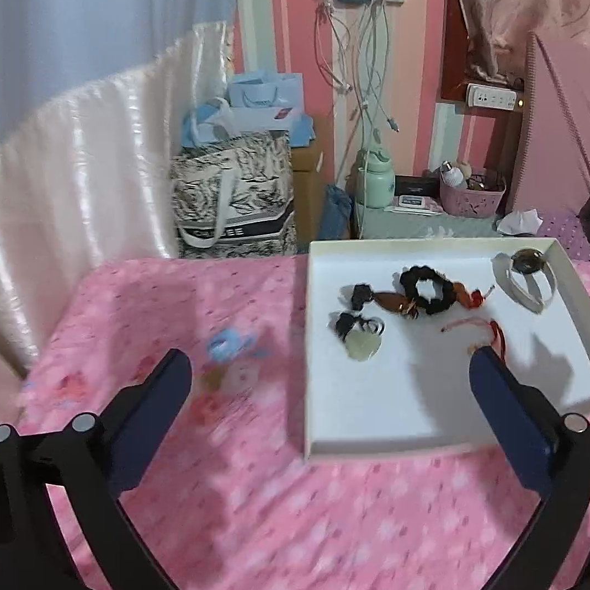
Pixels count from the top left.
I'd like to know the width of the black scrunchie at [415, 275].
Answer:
6.5 centimeters
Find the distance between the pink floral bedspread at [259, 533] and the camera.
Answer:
19.7 centimeters
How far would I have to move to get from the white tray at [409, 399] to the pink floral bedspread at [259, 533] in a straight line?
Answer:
17.7 centimeters
